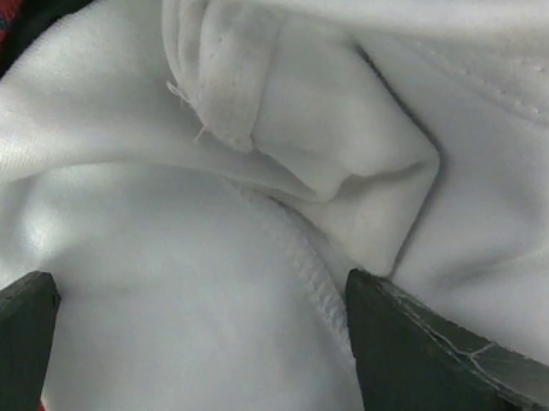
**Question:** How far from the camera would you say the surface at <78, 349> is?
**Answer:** About 13.6 centimetres.

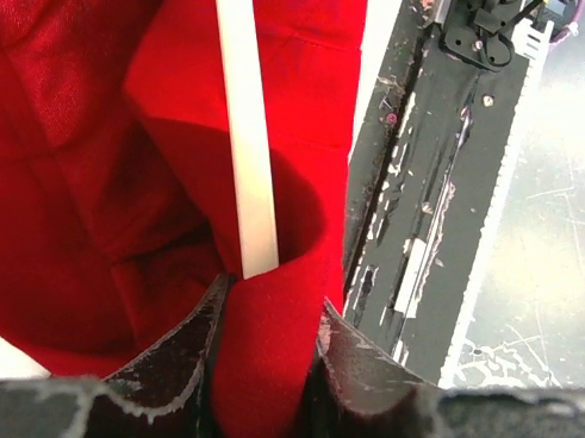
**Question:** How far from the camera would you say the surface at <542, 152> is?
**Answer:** About 53.8 centimetres.

